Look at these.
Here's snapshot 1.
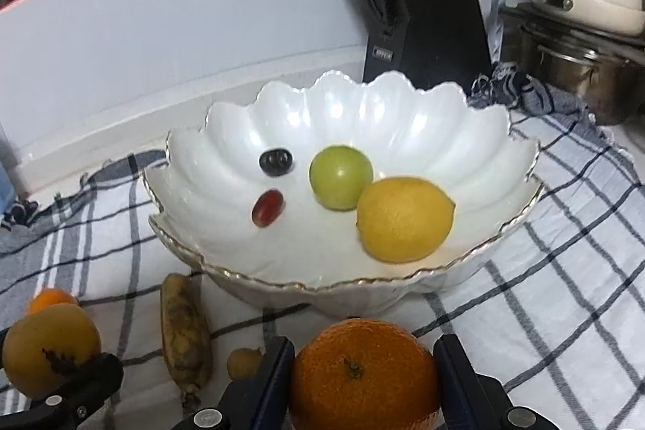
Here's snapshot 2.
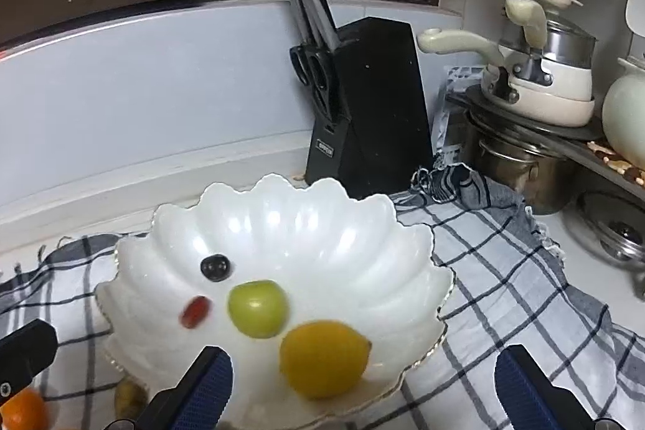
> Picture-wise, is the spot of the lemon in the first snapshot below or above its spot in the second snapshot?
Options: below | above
above
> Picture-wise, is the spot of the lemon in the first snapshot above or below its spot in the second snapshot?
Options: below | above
above
